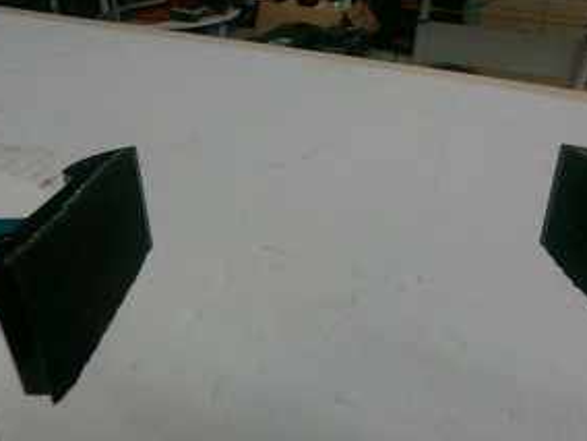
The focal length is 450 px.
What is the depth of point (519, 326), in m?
0.166
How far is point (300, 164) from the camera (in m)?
0.258
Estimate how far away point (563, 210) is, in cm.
9.5
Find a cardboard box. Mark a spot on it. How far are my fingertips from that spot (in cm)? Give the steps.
Where the fingertips would meet: pixel (345, 218), depth ≈ 11.2 cm
Cardboard box: pixel (284, 9), depth ≈ 241.0 cm
Forward = object depth - fingertip depth = 241.0 - 11.2 = 229.8 cm
Right of the fingertips ≈ -14.5 cm
Down from the fingertips ≈ -98.6 cm
Straight-line distance = sqrt(forward^2 + right^2 + down^2) = sqrt(229.8^2 + (-14.5)^2 + (-98.6)^2) = 250.5 cm
